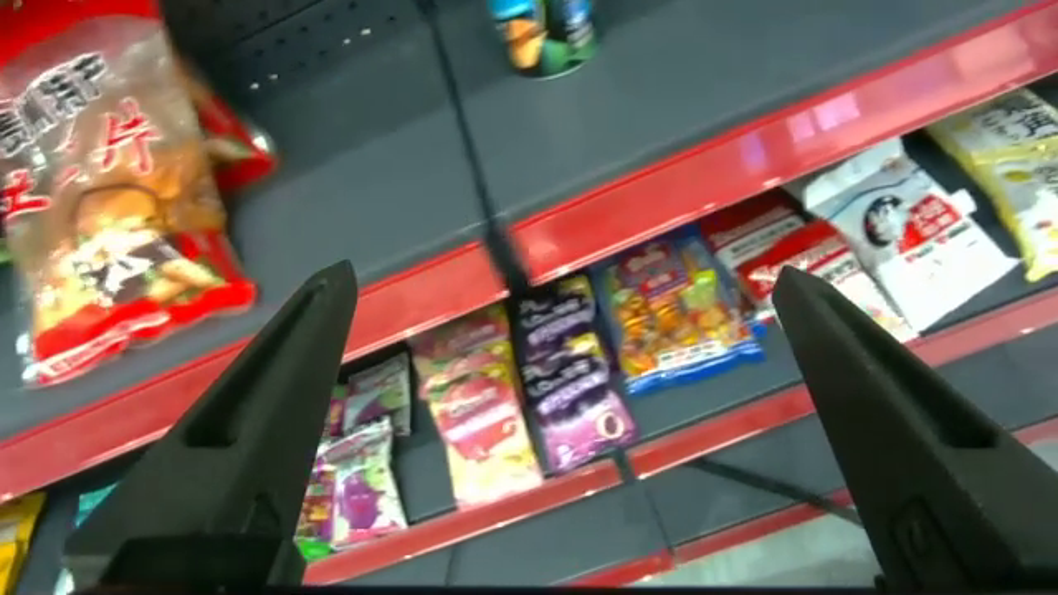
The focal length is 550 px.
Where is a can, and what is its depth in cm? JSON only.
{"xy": [546, 27], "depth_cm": 35.4}
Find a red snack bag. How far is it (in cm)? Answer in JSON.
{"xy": [126, 265], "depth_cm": 34.5}
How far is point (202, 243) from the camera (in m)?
0.361
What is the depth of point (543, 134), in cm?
35.2
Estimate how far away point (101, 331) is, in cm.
36.4
